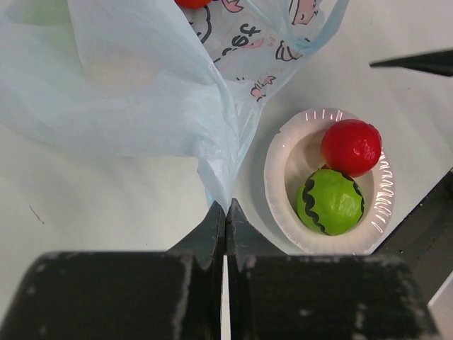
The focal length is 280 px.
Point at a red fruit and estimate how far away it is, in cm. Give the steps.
Location: (351, 144)
Edges: (324, 136), (379, 158)
Apparent size = √((379 - 324)² + (158 - 136)²) = 59 px
Physical size ≈ 7.3 cm
Distance = focal length · physical size / apparent size = 280 · 7.3 / 59 = 34.6 cm
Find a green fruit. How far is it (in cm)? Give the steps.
Location: (330, 203)
Edges: (307, 180), (353, 226)
Apparent size = √((353 - 307)² + (226 - 180)²) = 65 px
Physical size ≈ 7.7 cm
Distance = focal length · physical size / apparent size = 280 · 7.7 / 65 = 33.2 cm
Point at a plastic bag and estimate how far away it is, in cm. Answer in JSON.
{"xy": [104, 77], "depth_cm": 30.5}
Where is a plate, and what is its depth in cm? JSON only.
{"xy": [294, 157], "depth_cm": 38.6}
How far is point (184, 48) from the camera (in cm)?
16.6
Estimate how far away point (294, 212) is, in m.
0.366
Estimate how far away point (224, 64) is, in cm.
36.4
